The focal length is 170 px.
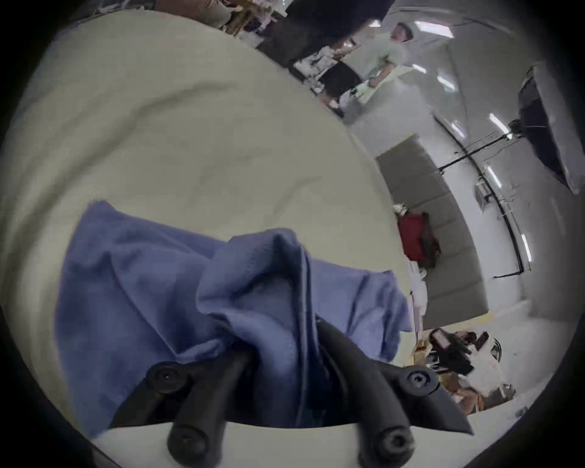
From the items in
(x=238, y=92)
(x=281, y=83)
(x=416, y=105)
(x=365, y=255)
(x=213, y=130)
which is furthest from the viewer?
(x=416, y=105)

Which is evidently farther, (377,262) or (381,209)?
(381,209)

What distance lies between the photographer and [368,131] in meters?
2.575

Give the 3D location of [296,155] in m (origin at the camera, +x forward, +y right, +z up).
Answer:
(0.272, 0.005, 0.133)

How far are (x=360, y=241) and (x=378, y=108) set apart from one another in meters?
3.089

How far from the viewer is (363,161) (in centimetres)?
71.0

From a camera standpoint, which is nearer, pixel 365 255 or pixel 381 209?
pixel 365 255

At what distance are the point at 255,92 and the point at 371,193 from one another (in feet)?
1.550

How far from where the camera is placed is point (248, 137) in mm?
202

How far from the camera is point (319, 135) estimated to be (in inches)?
16.04

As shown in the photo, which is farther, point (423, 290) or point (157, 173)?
point (423, 290)

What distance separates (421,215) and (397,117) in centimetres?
272.6

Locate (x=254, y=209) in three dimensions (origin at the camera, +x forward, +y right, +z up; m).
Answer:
(0.167, -0.038, 0.025)

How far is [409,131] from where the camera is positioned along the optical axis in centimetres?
235.0

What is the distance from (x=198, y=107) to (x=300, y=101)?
421 millimetres

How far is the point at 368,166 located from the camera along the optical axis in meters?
0.747

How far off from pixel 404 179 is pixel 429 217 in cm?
28.3

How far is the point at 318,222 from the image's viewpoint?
24.0 cm

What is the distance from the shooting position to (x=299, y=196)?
0.231 m

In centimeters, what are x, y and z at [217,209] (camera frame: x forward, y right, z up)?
(13.3, -6.2, 2.0)

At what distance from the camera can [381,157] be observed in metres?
1.013

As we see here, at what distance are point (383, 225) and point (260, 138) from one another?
472 mm

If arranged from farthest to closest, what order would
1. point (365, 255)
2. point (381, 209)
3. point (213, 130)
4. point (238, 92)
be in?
point (381, 209) > point (365, 255) > point (238, 92) > point (213, 130)
